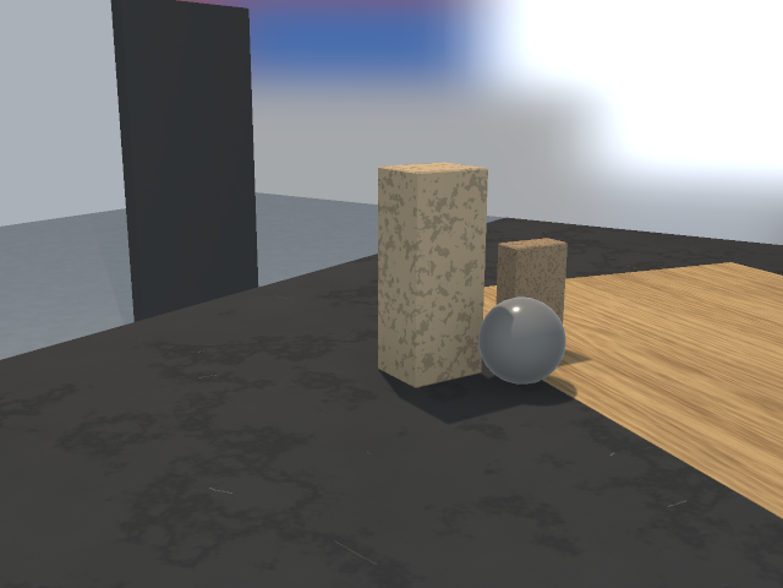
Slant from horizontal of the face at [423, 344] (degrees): 90 degrees
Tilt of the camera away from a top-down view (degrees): 76 degrees
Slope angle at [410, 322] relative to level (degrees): 90 degrees
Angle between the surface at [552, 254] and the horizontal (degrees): 90 degrees
